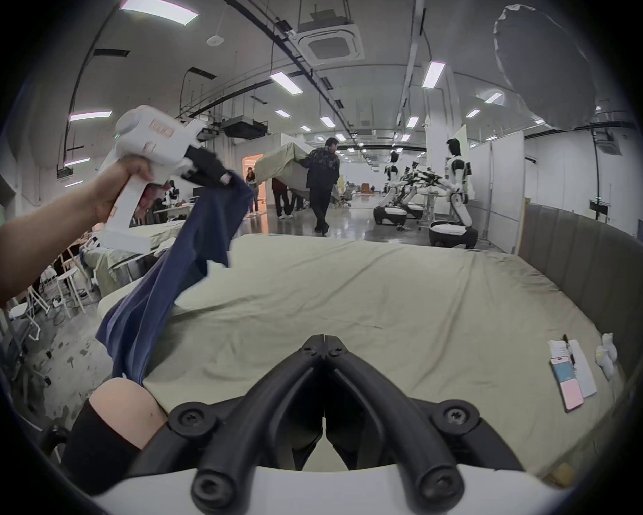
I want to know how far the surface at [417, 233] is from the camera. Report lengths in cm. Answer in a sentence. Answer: The surface at [417, 233] appears at a camera distance of 330.8 centimeters.
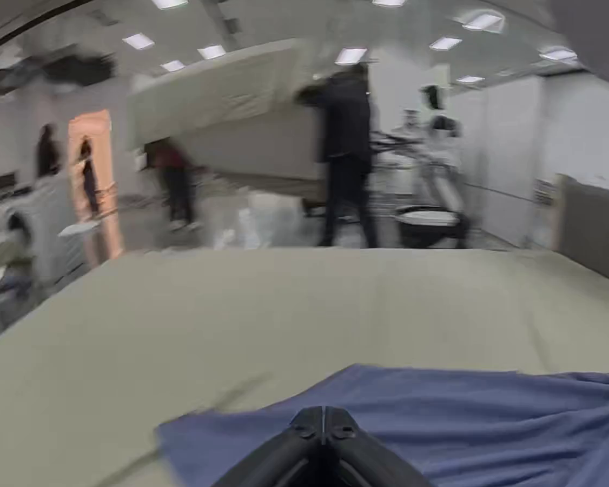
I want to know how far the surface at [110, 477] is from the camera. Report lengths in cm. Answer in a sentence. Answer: The surface at [110, 477] appears at a camera distance of 24.6 centimeters.
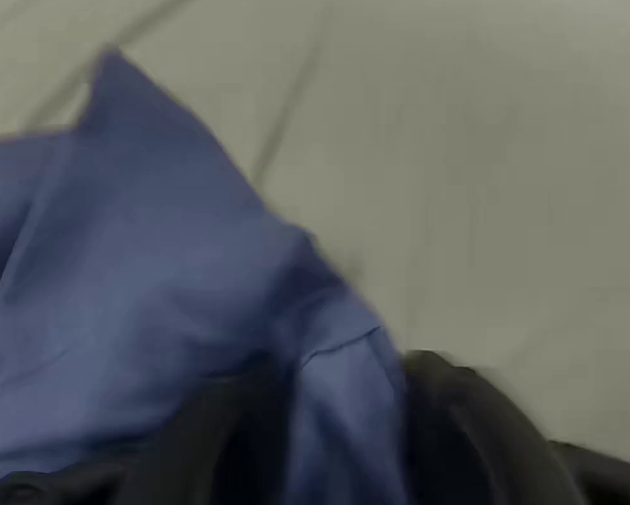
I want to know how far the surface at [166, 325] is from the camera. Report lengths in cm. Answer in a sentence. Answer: The surface at [166, 325] appears at a camera distance of 9.8 centimeters.
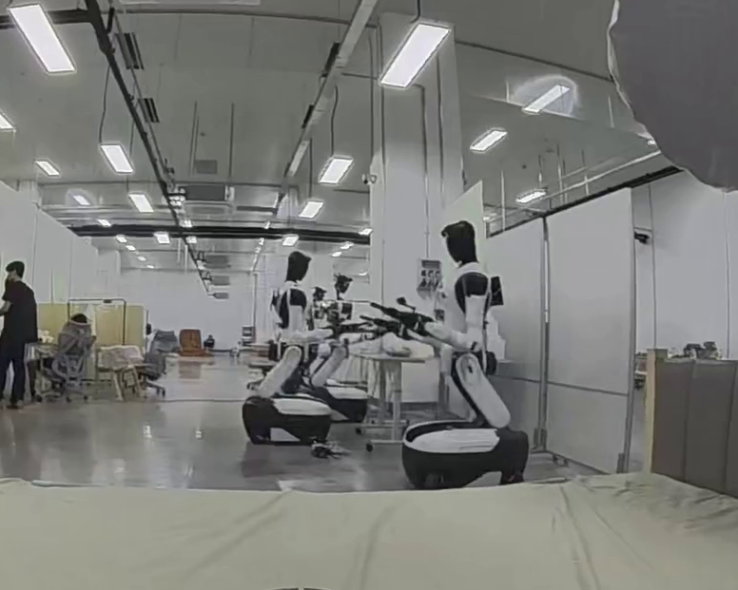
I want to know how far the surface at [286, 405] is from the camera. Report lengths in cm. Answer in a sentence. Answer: The surface at [286, 405] appears at a camera distance of 425.5 centimeters.
